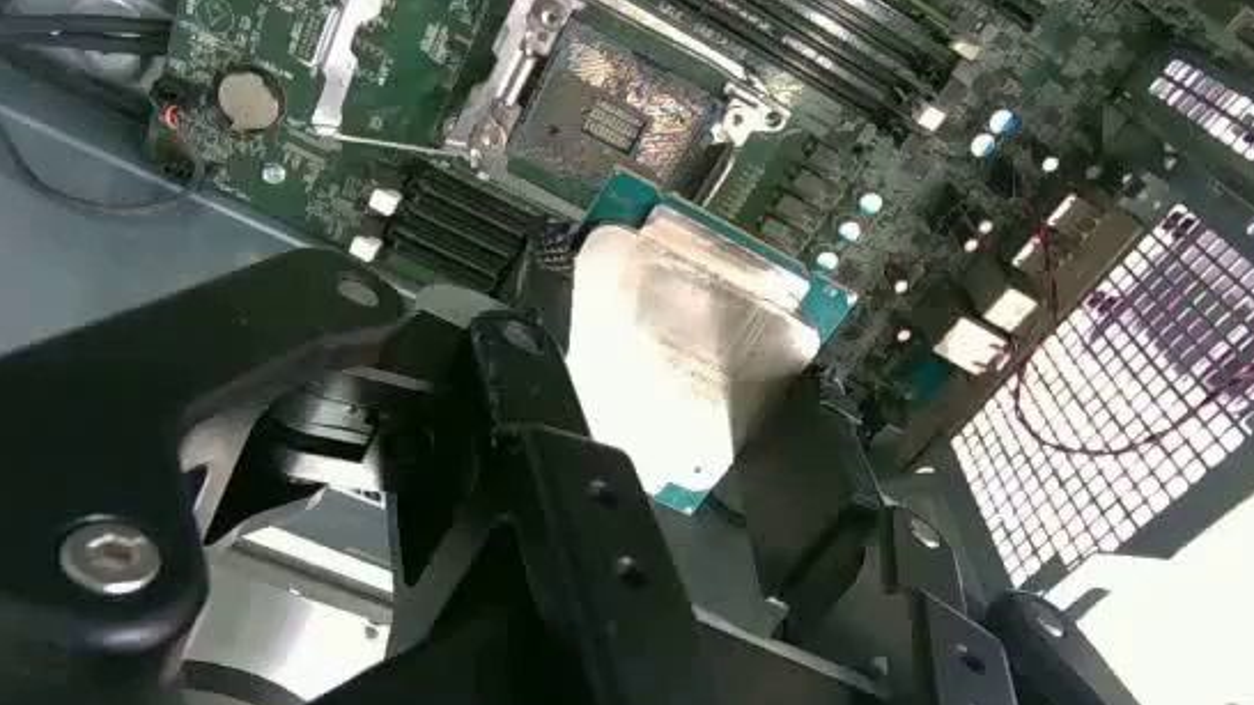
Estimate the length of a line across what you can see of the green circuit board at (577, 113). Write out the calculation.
Actual span ~ 31.7 cm
Edge pixels: (161, 113), (1112, 113)
Span in the image = 1112 - 161 = 951 px
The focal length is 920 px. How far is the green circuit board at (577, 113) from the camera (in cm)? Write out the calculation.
Depth = focal length * actual span / span in the image = 920 * 31.7 / 951 = 30.7 cm
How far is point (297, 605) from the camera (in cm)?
40.9
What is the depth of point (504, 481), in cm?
8.9
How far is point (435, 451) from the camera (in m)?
0.109
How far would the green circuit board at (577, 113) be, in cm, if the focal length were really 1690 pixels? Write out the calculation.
Depth = focal length * actual span / span in the image = 1690 * 31.7 / 951 = 56.3 cm
